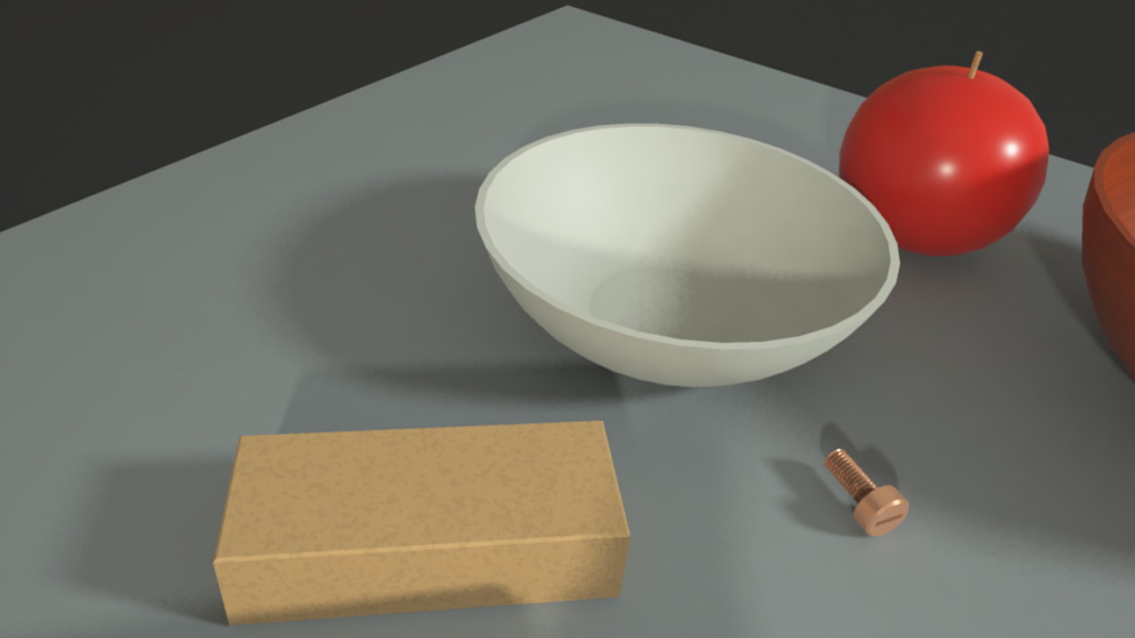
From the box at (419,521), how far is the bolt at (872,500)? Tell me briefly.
Somewhere around 131 mm.

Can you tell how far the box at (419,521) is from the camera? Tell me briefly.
About 226 mm.

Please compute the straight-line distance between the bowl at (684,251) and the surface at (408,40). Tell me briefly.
roughly 2507 mm

